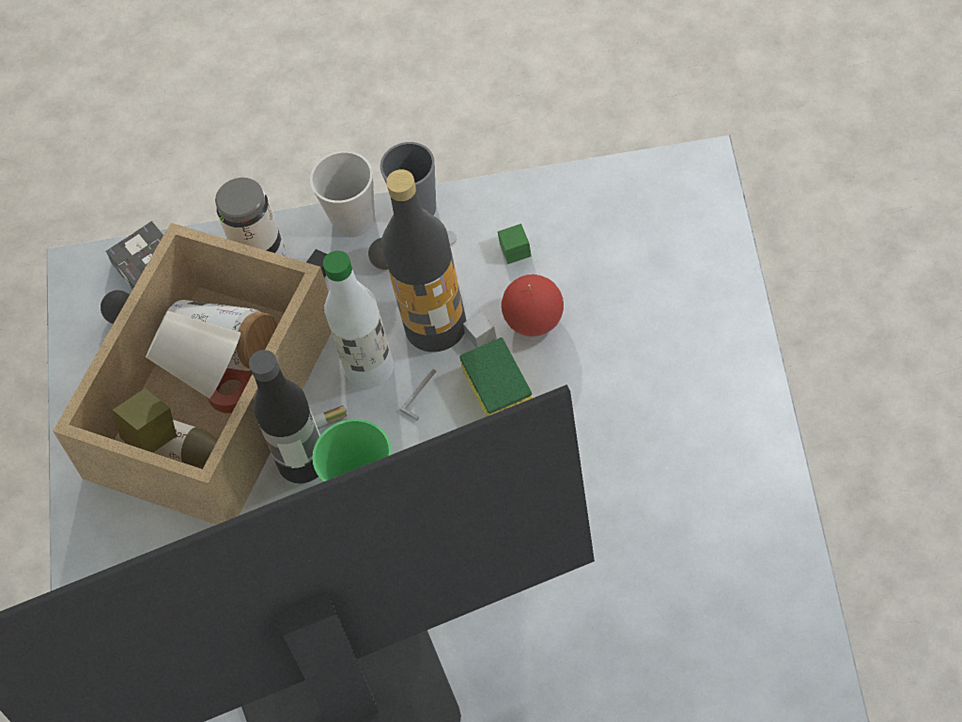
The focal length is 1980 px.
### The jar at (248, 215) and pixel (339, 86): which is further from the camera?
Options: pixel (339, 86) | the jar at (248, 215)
pixel (339, 86)

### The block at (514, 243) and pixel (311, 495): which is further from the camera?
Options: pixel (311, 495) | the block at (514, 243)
the block at (514, 243)

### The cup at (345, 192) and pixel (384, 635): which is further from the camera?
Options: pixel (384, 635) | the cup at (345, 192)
the cup at (345, 192)

